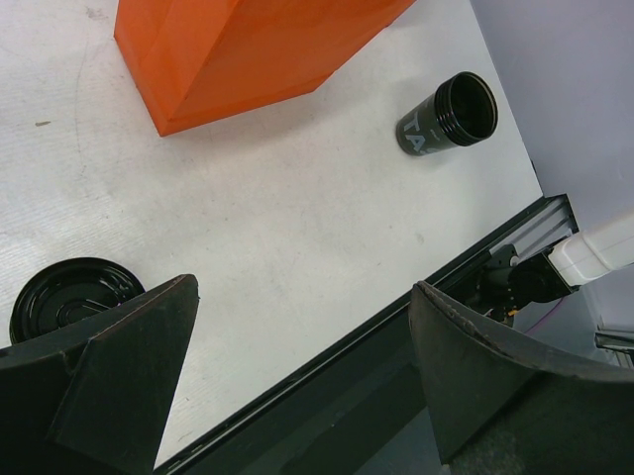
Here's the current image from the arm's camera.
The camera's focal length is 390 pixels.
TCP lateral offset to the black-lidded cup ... 15.9 cm to the right
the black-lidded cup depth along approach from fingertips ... 34.1 cm
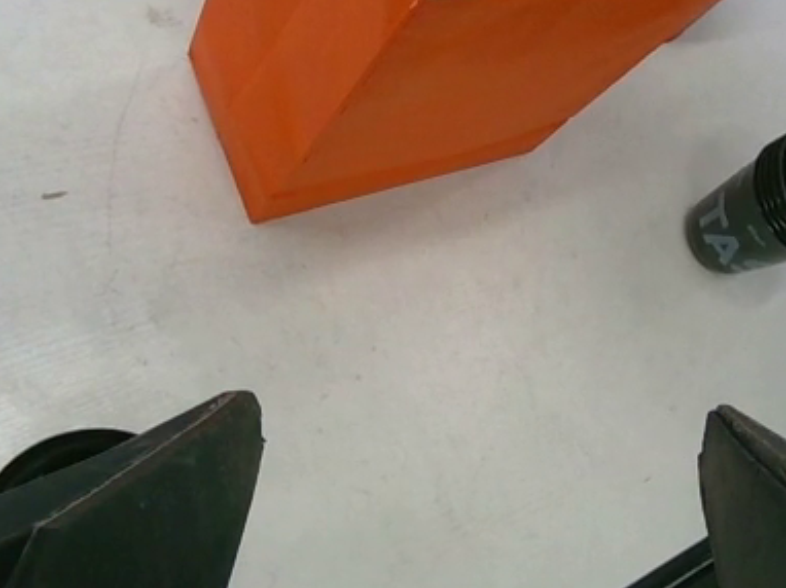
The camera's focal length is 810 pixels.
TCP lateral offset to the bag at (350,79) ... 5.6 cm to the left
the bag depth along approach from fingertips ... 18.5 cm
